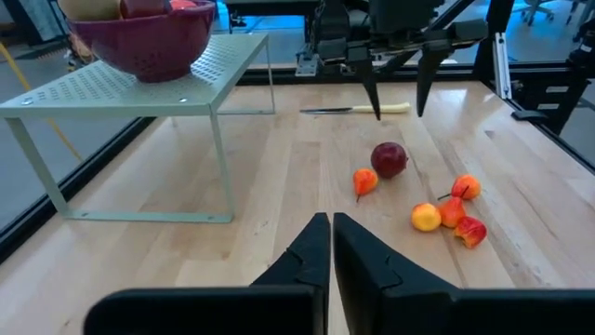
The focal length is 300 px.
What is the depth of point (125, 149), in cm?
52.5
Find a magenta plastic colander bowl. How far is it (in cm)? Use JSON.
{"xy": [152, 46], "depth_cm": 29.1}
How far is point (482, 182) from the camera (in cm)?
40.2
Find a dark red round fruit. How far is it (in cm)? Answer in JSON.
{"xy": [389, 154], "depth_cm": 39.9}
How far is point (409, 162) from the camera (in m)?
0.450
